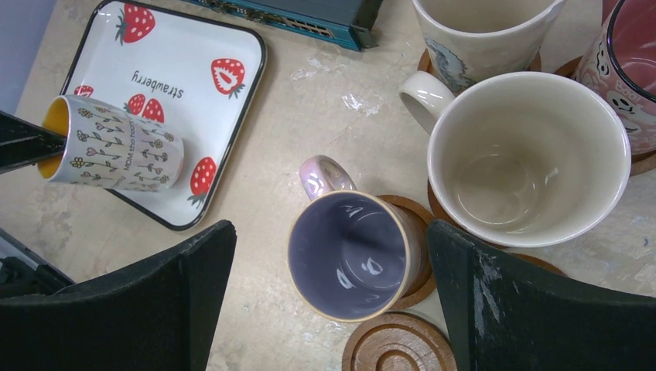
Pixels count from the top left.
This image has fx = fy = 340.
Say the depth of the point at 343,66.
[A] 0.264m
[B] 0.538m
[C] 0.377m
C
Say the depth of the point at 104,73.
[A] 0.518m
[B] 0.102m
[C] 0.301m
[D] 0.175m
A
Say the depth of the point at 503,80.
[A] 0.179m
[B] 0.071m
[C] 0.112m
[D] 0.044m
A
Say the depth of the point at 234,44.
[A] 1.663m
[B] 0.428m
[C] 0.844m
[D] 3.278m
B
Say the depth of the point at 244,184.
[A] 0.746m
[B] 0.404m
B
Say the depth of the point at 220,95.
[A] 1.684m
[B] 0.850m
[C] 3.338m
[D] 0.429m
D
